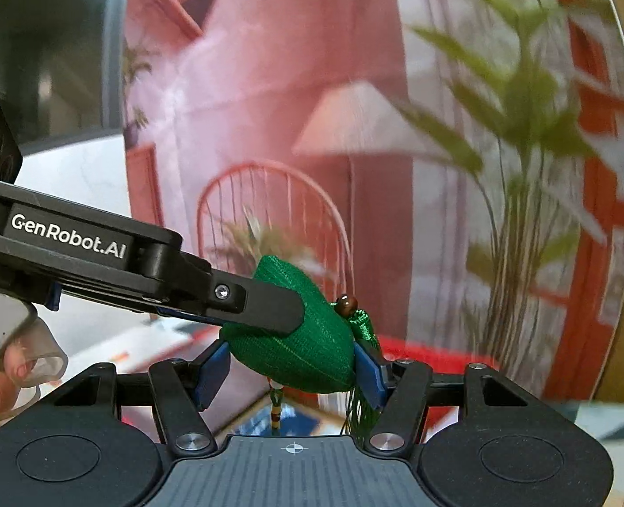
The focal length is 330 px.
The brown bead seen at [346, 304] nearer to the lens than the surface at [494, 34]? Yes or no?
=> yes
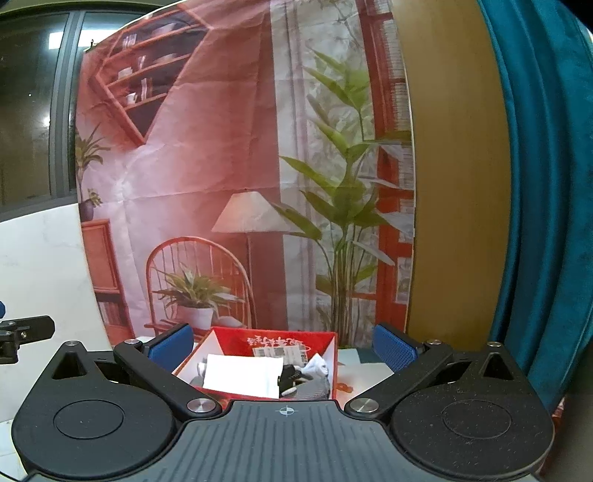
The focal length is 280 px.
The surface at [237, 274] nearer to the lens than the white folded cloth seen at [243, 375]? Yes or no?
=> no
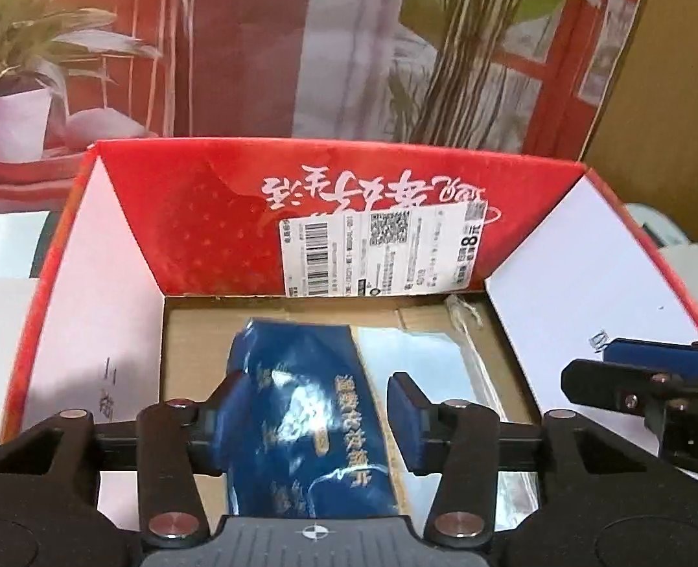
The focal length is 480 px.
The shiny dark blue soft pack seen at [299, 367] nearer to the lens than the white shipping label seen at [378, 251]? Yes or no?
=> yes
